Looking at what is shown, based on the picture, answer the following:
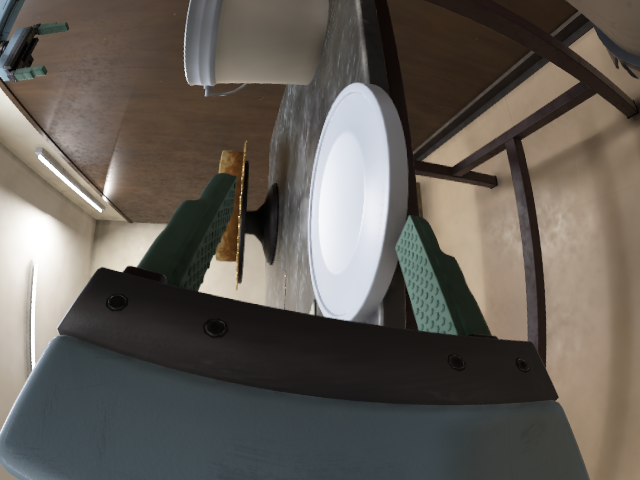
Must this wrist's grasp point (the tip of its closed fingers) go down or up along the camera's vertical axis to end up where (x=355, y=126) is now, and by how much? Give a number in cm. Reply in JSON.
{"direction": "up", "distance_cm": 7.4}

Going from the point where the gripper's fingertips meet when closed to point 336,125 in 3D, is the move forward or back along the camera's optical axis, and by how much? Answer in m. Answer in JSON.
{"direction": "forward", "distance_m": 0.137}

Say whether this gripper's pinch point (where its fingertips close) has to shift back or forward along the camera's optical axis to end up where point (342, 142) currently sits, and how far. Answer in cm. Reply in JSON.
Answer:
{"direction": "forward", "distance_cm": 11.8}

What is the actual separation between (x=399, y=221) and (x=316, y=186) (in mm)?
183

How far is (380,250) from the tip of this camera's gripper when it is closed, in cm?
5.1

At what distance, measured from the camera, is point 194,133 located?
1.522 m

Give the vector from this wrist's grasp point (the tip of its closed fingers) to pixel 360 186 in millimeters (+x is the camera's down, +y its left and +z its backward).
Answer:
(-25, -28, -75)

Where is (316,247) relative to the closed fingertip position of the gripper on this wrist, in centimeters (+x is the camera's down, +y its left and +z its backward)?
(2.0, 0.4, -18.6)

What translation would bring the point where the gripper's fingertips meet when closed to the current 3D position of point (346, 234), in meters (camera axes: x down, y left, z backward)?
(0.008, -0.020, -0.098)

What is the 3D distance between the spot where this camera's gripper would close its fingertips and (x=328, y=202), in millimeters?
153

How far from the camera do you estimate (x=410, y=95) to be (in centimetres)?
124.5

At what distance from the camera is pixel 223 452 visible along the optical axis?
0.039 metres

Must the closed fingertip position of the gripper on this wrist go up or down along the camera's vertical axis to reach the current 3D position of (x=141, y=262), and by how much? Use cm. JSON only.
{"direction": "down", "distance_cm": 1.9}

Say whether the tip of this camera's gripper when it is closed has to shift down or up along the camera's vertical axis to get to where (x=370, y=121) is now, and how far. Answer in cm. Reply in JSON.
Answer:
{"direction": "up", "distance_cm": 6.8}

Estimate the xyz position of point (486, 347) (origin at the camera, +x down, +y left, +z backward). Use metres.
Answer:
(0.026, -0.040, -0.070)

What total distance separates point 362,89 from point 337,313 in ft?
0.569

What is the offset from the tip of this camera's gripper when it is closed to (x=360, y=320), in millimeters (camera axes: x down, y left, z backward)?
(69, -28, -74)

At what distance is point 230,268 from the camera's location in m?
3.311

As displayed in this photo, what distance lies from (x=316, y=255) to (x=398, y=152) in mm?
175

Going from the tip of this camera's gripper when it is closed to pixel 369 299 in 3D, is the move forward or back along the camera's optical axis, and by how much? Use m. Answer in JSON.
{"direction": "forward", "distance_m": 0.052}
